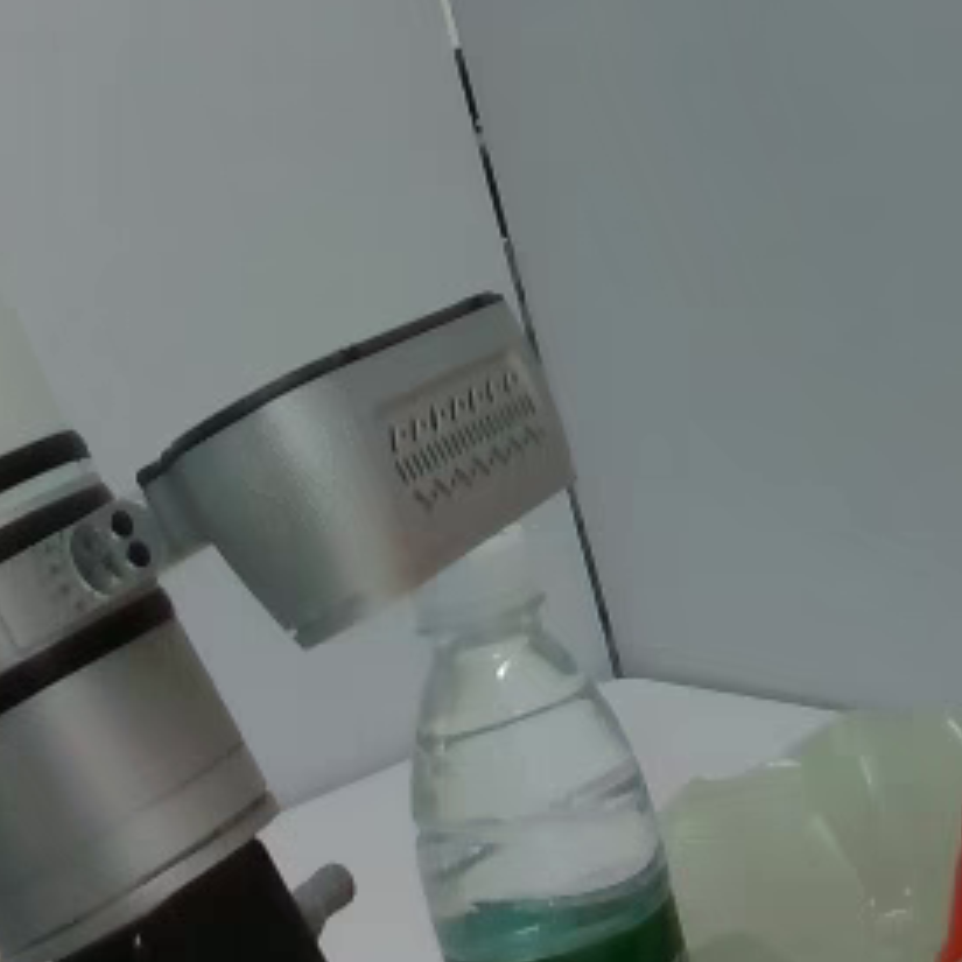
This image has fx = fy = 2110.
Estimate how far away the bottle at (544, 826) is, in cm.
51.4
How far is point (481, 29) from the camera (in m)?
1.040
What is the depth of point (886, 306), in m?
0.827
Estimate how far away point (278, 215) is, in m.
1.007
